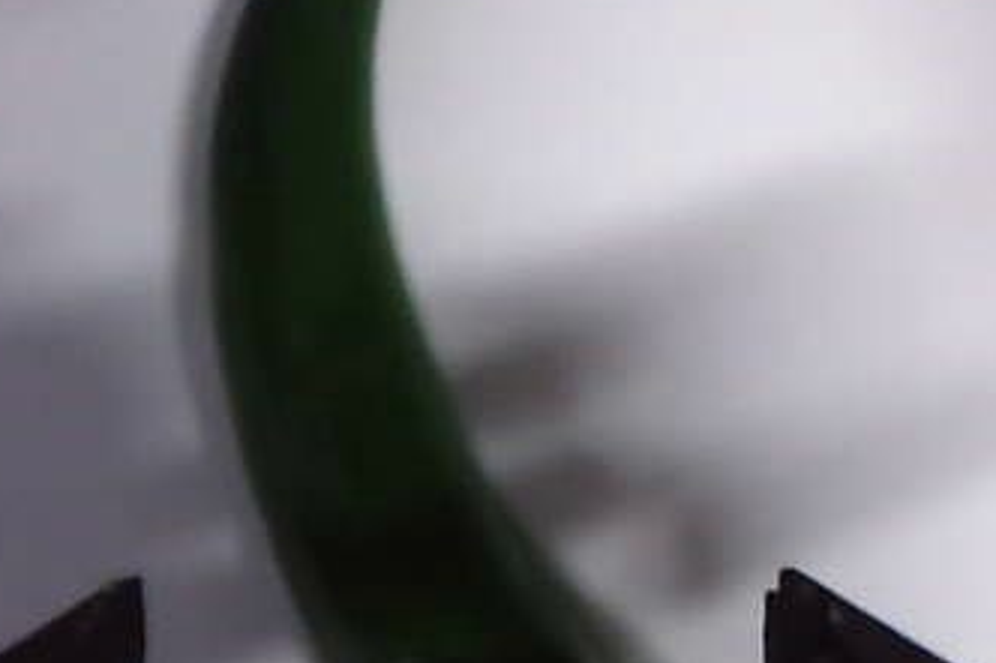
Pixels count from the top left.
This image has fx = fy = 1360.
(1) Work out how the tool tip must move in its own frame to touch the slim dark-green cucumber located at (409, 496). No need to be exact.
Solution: left: 1cm, up: 0cm, forward: 2cm
